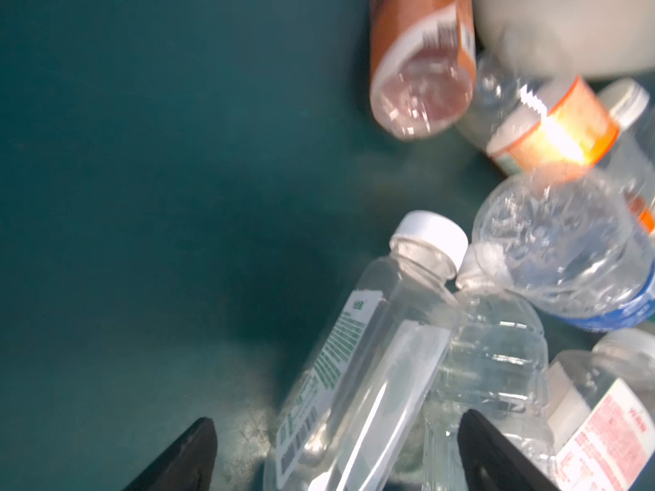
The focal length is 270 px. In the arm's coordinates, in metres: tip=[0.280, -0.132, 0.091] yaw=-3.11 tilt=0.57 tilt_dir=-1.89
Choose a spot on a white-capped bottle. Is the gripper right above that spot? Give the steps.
White-capped bottle: pixel (355, 397)
Spot straight below the gripper: (301, 357)
Error right in the picture ~ 0.018 m
Error up in the picture ~ -0.004 m
Picture right, in the arm's axes = (cos(yaw), sin(yaw)) = (cos(-3.11), sin(-3.11)) = (-1.000, -0.032)
Picture up, in the arm's axes = (-sin(yaw), cos(yaw)) = (0.032, -1.000)
Move = error right * picture right + error up * picture up = 0.018 * (-1.000, -0.032) + (-0.004) * (0.032, -1.000) = (-0.018, 0.003) m
Target = tip + move = (0.280, -0.132) + (-0.018, 0.003) = (0.262, -0.129) m
Length of the move = sqrt((-0.018)**2 + 0.003**2) = 0.018 m
Lined up (within 0.02 m)? 0.018 < 0.02, so yes
